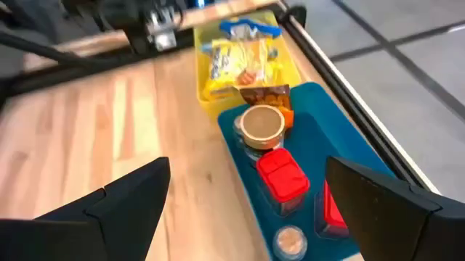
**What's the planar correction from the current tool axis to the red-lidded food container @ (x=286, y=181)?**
right 2.3 inches and down 4.2 inches

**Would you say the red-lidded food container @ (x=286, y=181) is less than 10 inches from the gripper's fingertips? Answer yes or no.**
yes

